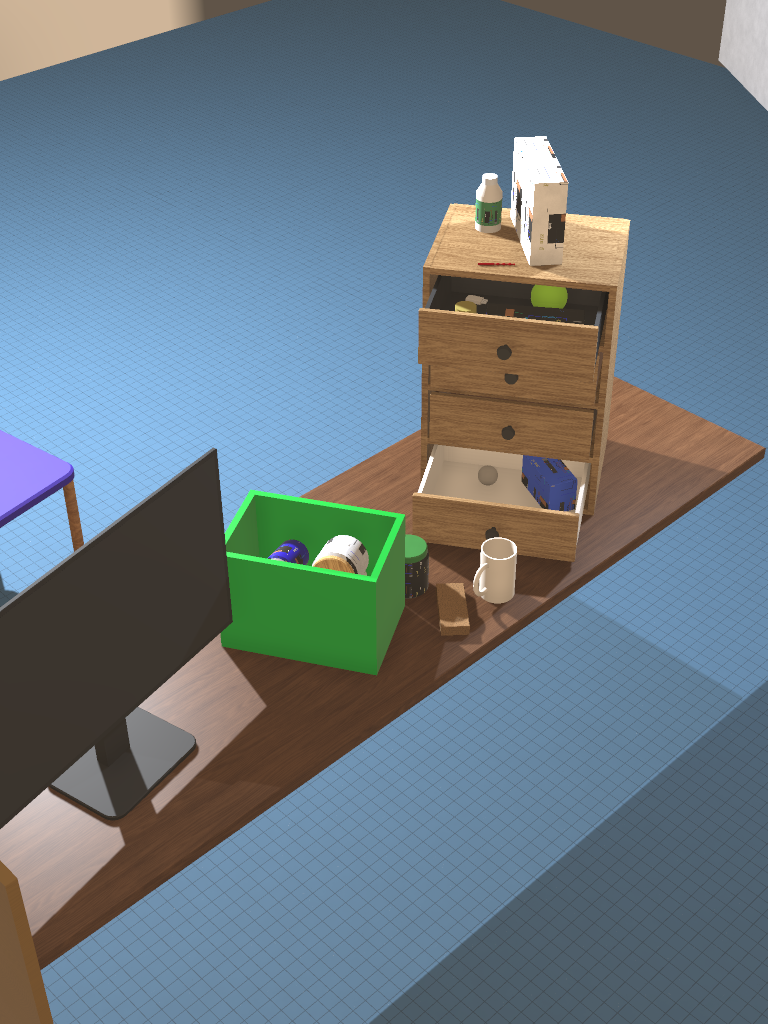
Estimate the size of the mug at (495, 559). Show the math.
Physical span: about 12.5 cm
Opposite edges: (492, 602), (497, 537)
Apparent span = sqrt((497 - 492)^2 + (602 - 537)^2) = 65 px
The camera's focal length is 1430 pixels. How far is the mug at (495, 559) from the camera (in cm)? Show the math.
Depth = focal length * physical span / apparent span = 1430 * 12.5 / 65 = 275.0 cm
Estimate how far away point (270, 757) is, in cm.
244.2
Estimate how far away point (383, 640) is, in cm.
260.9
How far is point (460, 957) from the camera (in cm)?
288.1
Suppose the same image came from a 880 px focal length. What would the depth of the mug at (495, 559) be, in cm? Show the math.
Depth = focal length * physical span / apparent span = 880 * 12.5 / 65 = 169.2 cm
